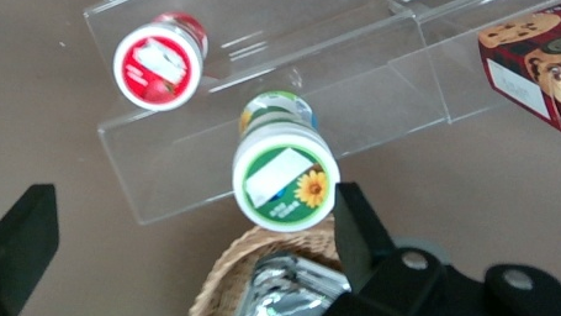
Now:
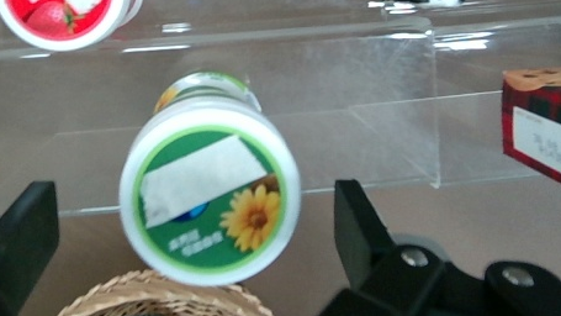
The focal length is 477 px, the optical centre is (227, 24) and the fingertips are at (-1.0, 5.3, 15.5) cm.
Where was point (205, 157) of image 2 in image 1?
[276, 164]
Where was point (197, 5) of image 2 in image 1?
[249, 33]
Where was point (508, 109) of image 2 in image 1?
[484, 60]
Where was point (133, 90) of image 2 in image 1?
[221, 115]
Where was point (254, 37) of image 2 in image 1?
[292, 58]
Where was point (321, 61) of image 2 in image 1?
[342, 62]
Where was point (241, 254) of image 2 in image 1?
[312, 209]
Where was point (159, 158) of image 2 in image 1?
[251, 170]
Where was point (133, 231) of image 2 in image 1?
[248, 211]
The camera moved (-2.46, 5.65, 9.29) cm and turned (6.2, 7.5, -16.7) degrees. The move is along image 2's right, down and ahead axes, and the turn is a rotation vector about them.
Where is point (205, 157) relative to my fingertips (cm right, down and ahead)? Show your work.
In image 1: (276, 164)
Lens distortion: small
Without the rotation = (276, 164) rotated by (-6.2, -7.5, 16.7) degrees = (163, 221)
Disparity in y = 221 - 157 = 64 px
Pixels from centre = 221 - 24 = 197 px
Depth = (focal length * move down - pixels from centre * move ahead) / disparity = (477 * 5.65 - 197 * 9.29) / 64 = (2695.05 - 1830.13) / 64 = 864.92 / 64 = 13.5 cm
Right of the camera = (x - centre x) * depth / focal length = (205 - 227) * 13.5 / 477 = -0.6 cm
Down from the camera = (y - centre y) * depth / focal length = (157 - 24) * 13.5 / 477 = 3.8 cm
From the fingertips = (right, down, depth) - fingertips = (-0.6, 3.8, 13.5) - (-1.0, 5.3, 15.5) = (0.4, -1.5, -2.0) cm
Would closing now pinch that exact spot? maybe
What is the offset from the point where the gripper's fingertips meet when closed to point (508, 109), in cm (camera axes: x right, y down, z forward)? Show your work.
In image 1: (484, 60)
Lens distortion: small
Without the rotation = (484, 60) rotated by (-6.2, -7.5, 16.7) degrees = (386, 170)
Disparity in x = 386 - 508 = -122 px
Pixels from centre = 386 - 227 = 159 px
Depth = (focal length * move right - pixels from centre * move ahead) / disparity = (477 * (-2.46) - 159 * 9.29) / (-122) = (-1173.42 - 1477.11) / (-122) = -2650.53 / (-122) = 21.7 cm
Right of the camera = (x - centre x) * depth / focal length = (508 - 227) * 21.7 / 477 = 12.8 cm
Down from the camera = (y - centre y) * depth / focal length = (109 - 24) * 21.7 / 477 = 3.9 cm
From the fingertips = (right, down, depth) - fingertips = (12.8, 3.9, 21.7) - (-1.0, 5.3, 15.5) = (13.8, -1.4, 6.2) cm
Would closing now pinch that exact spot? no
